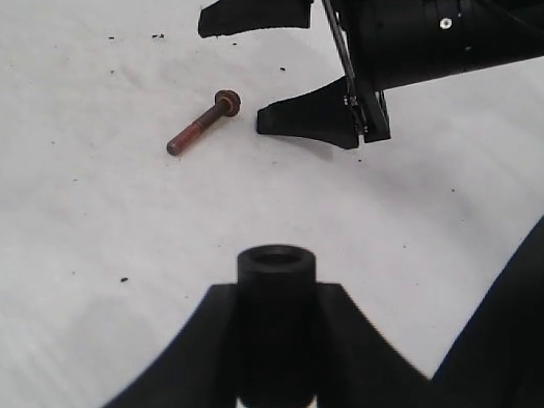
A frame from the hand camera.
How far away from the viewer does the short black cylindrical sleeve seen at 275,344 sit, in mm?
It's roughly 106 millimetres from the lens.
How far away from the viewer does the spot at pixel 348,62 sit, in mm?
It's roughly 292 millimetres from the lens.
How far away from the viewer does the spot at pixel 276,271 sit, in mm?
It's roughly 103 millimetres from the lens.
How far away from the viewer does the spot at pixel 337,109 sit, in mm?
It's roughly 327 millimetres from the lens.
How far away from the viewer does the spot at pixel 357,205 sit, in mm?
It's roughly 355 millimetres from the lens.
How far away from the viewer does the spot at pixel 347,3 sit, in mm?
It's roughly 263 millimetres from the lens.
